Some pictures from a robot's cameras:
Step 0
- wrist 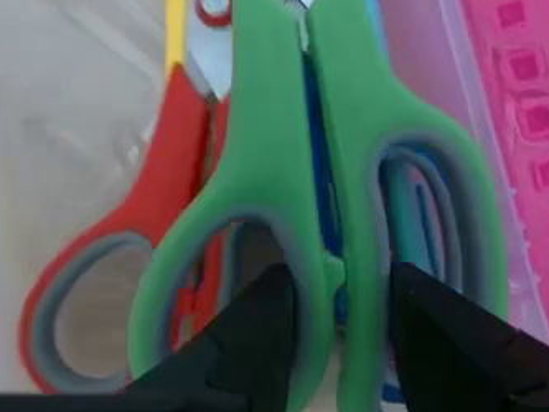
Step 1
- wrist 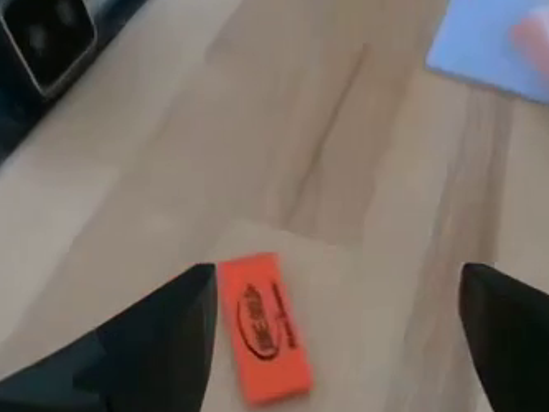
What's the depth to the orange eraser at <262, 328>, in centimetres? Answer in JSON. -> {"value_cm": 16.3}
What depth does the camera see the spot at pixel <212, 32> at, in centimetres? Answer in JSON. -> {"value_cm": 25.4}
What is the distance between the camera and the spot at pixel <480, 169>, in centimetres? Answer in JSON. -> {"value_cm": 20.7}
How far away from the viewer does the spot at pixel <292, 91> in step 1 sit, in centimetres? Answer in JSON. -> {"value_cm": 23.0}
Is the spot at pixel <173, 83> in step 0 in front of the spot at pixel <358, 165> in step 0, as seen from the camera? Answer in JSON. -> {"value": false}
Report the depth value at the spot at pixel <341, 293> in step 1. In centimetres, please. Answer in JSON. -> {"value_cm": 17.6}
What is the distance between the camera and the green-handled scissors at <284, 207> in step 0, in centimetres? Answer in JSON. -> {"value_cm": 9.7}
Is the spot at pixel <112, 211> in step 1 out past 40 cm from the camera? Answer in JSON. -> {"value": false}
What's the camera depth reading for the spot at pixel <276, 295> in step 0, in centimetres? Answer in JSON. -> {"value_cm": 8.8}
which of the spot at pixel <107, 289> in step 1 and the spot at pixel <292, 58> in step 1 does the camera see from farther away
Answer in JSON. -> {"value": "spot at pixel <292, 58> in step 1"}
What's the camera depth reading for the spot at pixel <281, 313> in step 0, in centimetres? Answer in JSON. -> {"value_cm": 8.2}
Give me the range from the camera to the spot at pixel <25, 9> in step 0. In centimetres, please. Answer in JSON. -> {"value_cm": 15.2}
